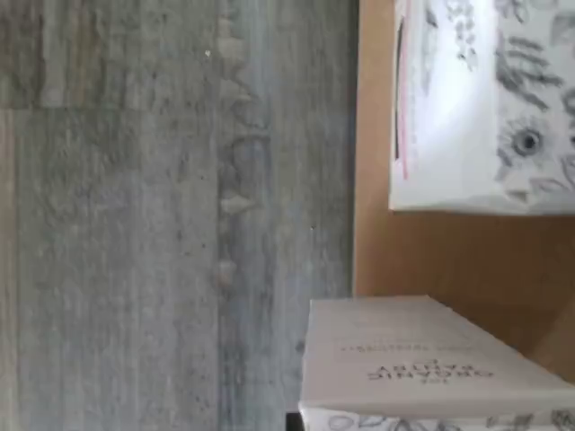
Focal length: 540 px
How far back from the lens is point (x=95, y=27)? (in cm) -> 38.8 centimeters
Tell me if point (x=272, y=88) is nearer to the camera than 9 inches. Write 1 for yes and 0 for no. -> 0
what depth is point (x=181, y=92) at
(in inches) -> 15.3 inches
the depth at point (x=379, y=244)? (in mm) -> 319 millimeters
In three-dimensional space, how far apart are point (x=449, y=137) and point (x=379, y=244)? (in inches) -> 5.8 inches
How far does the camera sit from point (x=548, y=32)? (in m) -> 0.133 meters
